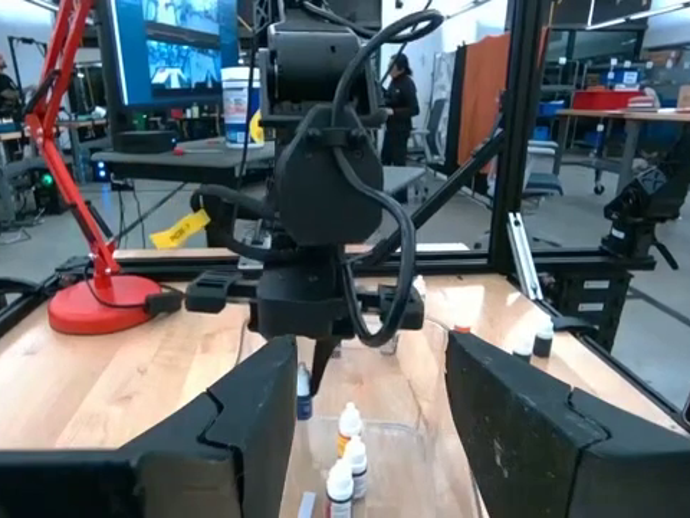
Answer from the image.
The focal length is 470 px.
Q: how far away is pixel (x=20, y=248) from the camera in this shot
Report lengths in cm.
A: Approximately 331.1 cm
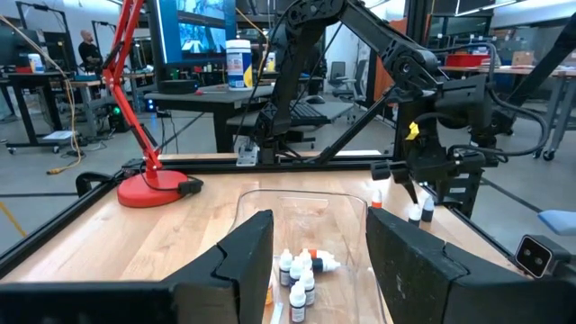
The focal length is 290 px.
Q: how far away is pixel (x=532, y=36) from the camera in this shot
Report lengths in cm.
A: Approximately 415.0 cm
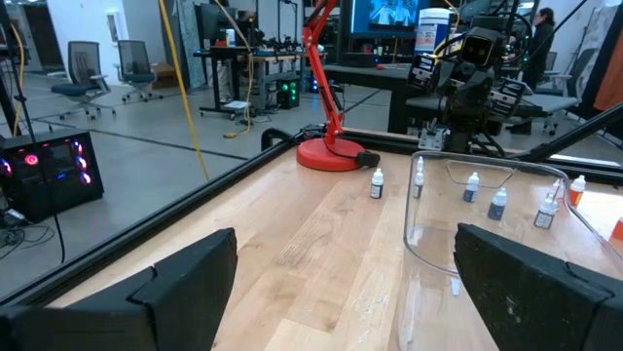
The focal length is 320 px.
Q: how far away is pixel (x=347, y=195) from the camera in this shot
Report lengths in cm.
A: Approximately 51.9 cm
